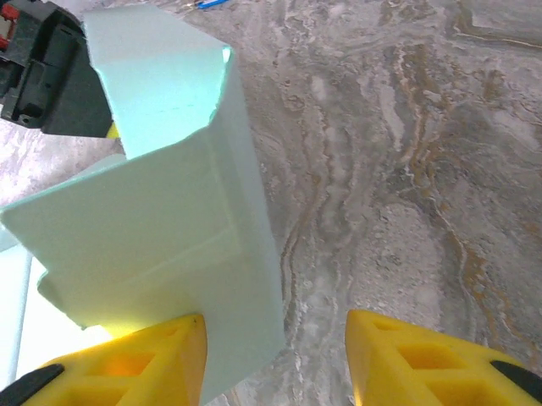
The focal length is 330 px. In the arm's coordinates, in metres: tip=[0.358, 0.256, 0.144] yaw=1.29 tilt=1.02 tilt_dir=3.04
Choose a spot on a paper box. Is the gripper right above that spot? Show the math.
Paper box: pixel (169, 228)
Where the gripper would land: (334, 367)
Error right in the image ≈ -0.014 m
Error up in the image ≈ 0.016 m
Image right, in the arm's axes = (cos(yaw), sin(yaw)) = (cos(1.29), sin(1.29)) = (0.277, 0.961)
Image up, in the arm's axes = (-sin(yaw), cos(yaw)) = (-0.961, 0.277)
Move = error right × image right + error up × image up = -0.014 × (0.277, 0.961) + 0.016 × (-0.961, 0.277) = (-0.019, -0.009) m
New position = tip + move = (0.358, 0.256) + (-0.019, -0.009) = (0.339, 0.247) m
Distance to move = √((-0.019)² + (-0.009)²) = 0.021 m
Lined up (within 0.02 m)? 0.021 ≥ 0.02, so no
